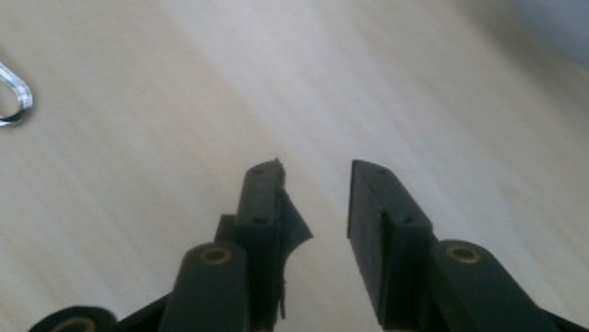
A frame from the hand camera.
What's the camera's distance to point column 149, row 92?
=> 169 mm
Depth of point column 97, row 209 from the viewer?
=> 163 mm
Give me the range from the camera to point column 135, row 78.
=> 169 mm
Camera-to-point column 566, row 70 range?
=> 173 mm
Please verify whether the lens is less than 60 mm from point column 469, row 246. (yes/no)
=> No
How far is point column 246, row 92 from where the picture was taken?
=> 169 mm
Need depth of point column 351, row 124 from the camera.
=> 169 mm
